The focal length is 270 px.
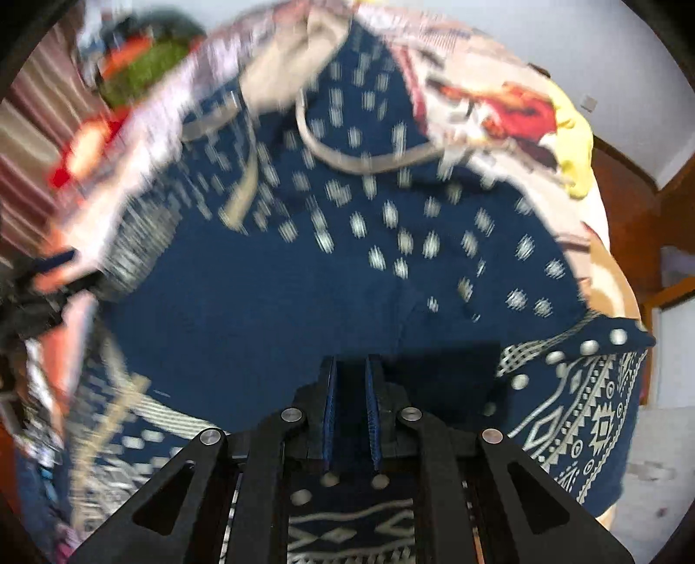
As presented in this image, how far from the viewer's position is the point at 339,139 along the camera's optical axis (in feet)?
0.577

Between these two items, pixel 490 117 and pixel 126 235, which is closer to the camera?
pixel 490 117

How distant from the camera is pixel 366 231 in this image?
16.5cm

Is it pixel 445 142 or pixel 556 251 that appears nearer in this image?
pixel 556 251

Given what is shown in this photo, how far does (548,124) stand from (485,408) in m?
0.312

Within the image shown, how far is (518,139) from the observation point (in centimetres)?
19.2

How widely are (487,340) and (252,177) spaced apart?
20.9 cm

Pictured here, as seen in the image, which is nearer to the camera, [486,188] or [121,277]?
[486,188]

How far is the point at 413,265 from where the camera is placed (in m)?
0.153

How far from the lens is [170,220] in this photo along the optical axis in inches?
9.02

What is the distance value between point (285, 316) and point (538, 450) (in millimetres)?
165

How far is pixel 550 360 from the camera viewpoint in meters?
0.102

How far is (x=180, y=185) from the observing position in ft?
0.753

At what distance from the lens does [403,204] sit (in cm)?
15.9

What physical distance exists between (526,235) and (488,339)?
0.213 feet

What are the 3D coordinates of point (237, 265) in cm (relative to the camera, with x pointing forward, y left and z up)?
(18.0, 8.0, 2.0)

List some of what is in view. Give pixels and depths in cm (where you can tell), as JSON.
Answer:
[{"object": "big navy hoodie", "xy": [356, 260], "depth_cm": 16.0}, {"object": "yellow cushion", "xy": [574, 143]}, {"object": "printed bedspread", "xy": [500, 100], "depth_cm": 20.7}]

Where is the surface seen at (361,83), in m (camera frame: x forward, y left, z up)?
(0.168, -0.010, 0.172)
